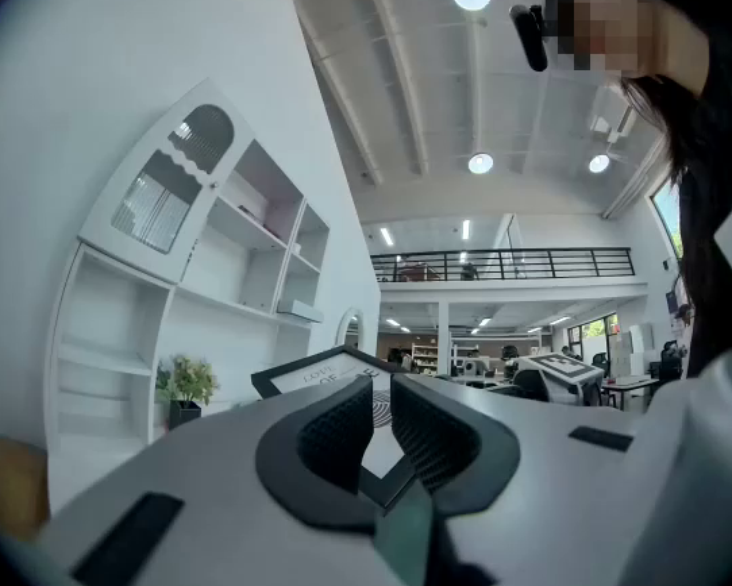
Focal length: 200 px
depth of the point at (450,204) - 4.93 metres
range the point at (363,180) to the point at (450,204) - 2.65 metres
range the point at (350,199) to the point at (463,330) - 5.31 metres
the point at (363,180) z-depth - 5.60 metres
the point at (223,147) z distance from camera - 0.55 metres
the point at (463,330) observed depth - 5.81 metres
